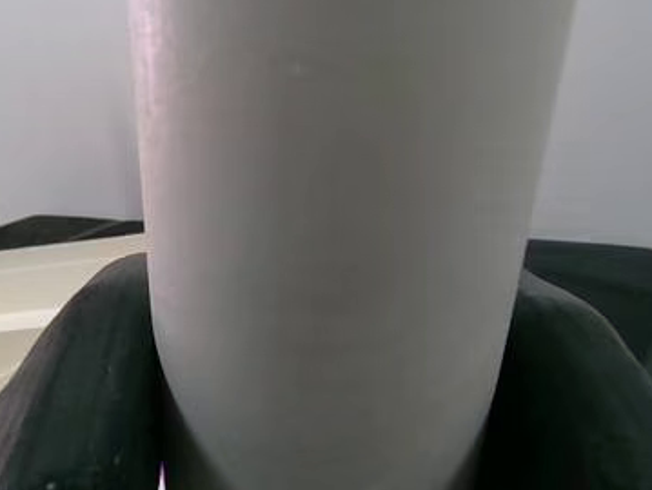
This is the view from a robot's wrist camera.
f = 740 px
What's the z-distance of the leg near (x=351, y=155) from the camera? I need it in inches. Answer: Roughly 2.2 in.
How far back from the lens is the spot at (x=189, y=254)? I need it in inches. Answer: Roughly 2.4 in.
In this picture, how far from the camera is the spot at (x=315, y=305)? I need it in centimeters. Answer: Roughly 5.8 cm.
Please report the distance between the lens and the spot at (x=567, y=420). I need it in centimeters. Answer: Roughly 6.4 cm.
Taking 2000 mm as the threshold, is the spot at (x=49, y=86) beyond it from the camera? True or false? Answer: False.
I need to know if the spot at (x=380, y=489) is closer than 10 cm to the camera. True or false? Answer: True.
